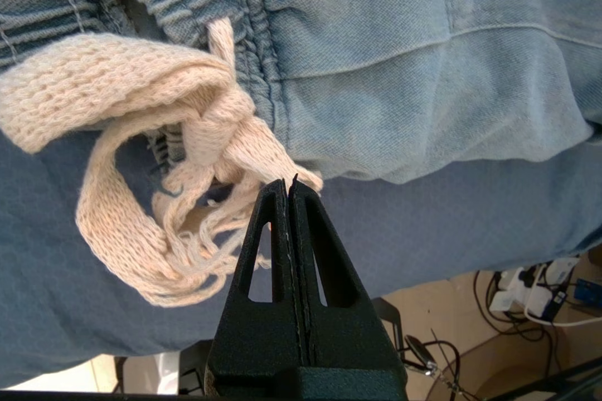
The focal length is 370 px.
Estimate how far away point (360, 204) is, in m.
0.241
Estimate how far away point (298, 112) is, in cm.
14.9
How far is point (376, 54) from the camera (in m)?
0.151
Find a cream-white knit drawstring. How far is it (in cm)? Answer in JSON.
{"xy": [99, 77], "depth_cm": 9.6}
